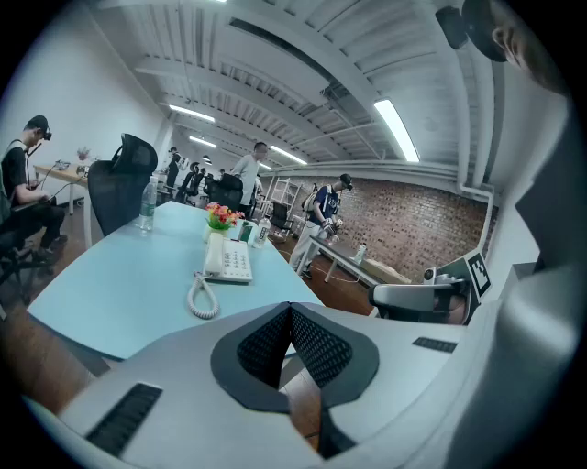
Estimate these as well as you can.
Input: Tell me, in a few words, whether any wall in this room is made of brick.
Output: Yes, one wall is brick.
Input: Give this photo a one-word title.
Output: Office
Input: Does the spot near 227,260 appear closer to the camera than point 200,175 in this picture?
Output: yes
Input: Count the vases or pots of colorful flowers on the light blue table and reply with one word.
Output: One
